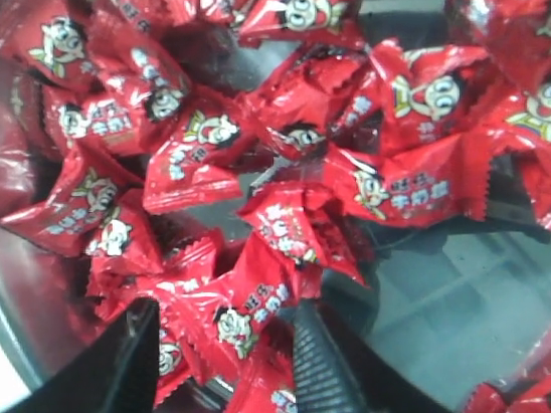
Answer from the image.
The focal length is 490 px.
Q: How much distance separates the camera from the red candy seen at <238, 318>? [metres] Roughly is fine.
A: 0.14 metres
